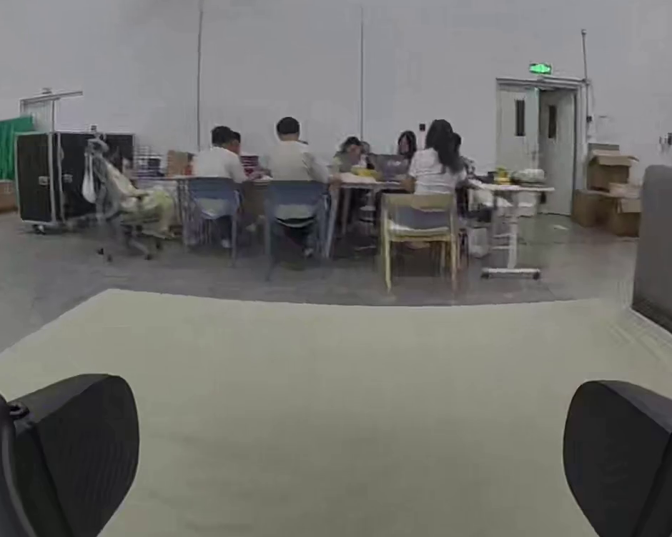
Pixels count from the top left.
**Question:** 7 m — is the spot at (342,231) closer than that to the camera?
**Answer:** Yes

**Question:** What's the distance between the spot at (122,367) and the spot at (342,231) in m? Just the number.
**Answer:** 3.68

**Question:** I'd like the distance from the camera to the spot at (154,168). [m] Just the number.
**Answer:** 4.26

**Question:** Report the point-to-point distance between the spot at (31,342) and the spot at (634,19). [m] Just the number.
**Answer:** 8.37

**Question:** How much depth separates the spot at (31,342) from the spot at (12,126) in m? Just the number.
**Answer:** 4.88

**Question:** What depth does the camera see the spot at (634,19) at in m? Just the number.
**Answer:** 4.78

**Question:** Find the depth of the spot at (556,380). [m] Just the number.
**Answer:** 0.89

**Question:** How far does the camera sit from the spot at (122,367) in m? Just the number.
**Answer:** 0.96

